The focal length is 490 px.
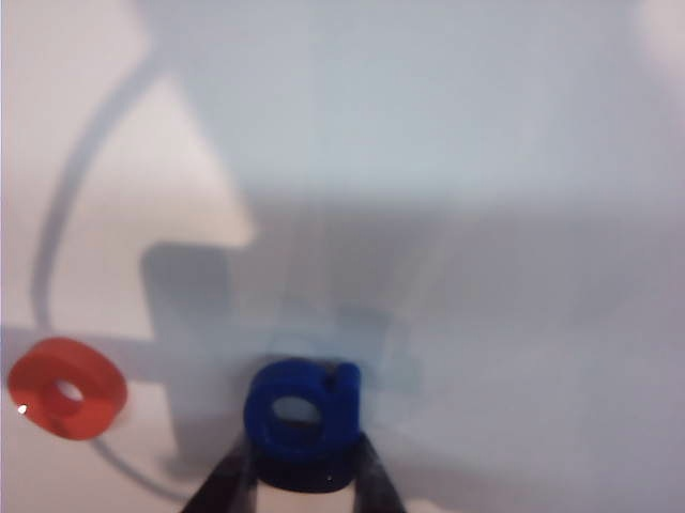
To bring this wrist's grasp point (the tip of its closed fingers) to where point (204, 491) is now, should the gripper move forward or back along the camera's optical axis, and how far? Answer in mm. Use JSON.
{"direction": "back", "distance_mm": 17}

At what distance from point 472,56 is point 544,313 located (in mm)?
48

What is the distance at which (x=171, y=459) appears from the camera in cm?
11.9

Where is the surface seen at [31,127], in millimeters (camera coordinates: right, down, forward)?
(-56, -22, 86)

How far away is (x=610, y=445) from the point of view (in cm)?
10.2

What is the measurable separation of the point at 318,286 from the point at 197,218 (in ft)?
0.085

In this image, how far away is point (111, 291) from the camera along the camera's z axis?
99 millimetres

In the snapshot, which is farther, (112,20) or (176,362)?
(176,362)

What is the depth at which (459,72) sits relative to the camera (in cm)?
7.4

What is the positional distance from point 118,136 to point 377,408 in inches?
2.90

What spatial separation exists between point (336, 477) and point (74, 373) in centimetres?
6.1

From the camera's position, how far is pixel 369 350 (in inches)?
3.88

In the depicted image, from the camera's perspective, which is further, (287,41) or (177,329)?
(177,329)

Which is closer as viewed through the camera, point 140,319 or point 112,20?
point 112,20

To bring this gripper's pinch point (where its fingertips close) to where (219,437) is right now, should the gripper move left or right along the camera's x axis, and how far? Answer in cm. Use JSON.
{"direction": "left", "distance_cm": 2.1}

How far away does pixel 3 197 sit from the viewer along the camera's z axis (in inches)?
3.65

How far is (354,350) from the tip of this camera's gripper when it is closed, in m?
0.021

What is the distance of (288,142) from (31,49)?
4.5 centimetres

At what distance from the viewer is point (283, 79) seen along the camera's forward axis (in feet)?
0.255

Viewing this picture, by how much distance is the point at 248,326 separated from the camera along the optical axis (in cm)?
9.9

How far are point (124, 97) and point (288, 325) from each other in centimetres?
5.1

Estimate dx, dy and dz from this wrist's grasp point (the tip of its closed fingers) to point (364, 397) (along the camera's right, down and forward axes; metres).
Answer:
(0.012, -0.007, 0.008)

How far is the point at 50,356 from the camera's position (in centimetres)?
10.6

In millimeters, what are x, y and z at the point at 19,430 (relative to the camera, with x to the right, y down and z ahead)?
(-82, 44, 121)

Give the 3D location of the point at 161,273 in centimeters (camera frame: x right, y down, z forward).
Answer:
(-3.7, 0.4, 9.6)
